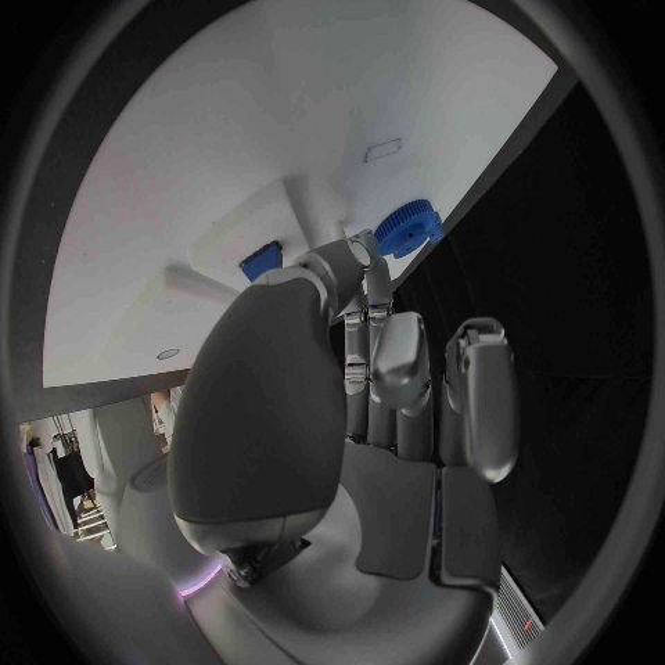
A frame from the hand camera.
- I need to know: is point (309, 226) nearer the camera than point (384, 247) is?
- Yes.
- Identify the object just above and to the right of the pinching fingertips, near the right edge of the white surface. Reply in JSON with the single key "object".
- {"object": "blue gear"}
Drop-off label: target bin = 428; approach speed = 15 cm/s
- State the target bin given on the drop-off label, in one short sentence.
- The target bin is 428.
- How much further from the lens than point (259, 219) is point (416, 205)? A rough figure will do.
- Approx. 57 mm.
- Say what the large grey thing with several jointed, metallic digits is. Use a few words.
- A robot hand
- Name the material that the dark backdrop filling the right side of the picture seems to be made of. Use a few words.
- Black fabric
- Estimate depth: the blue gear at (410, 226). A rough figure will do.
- Approx. 138 mm.
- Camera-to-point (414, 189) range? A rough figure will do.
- Approx. 113 mm.
